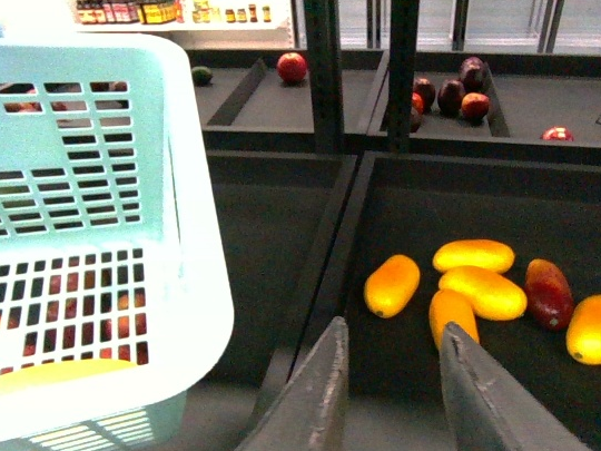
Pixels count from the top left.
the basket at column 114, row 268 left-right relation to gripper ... Left.
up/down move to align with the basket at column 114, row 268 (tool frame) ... 0.159 m down.
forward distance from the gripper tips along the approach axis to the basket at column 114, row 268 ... 0.258 m.
